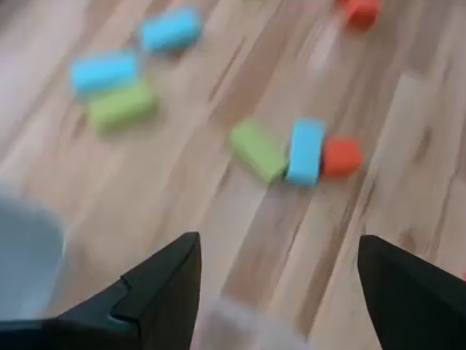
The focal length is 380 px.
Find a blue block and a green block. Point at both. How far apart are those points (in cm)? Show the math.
Blue block: pixel (307, 138), depth ≈ 37.4 cm
Green block: pixel (258, 151), depth ≈ 36.0 cm
Gap across the image ≈ 5.0 cm
Depth gap = 37.4 − 36.0 = 1.4 cm
Straight-line distance = √(gap across the image² + depth gap²) = √(5.0² + 1.4²) = 5.2 cm
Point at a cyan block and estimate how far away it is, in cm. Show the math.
Position in the image: (100, 72)
Opposite edges: (71, 80), (136, 61)
Apparent size = √((136 − 71)² + (80 − 61)²) = 68 px
Real size ≈ 6.2 cm
Depth = focal length × real size / apparent size = 380 × 6.2 / 68 = 34.6 cm
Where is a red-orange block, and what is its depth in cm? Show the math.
Position in the image: (341, 156)
Opposite edges: (341, 137), (341, 176)
Apparent size = 176 − 137 = 39 px
Real size ≈ 3.7 cm
Depth = focal length × real size / apparent size = 380 × 3.7 / 39 = 36.1 cm
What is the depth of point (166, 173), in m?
0.353
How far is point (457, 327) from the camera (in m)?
0.063
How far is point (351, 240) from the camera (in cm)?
36.8
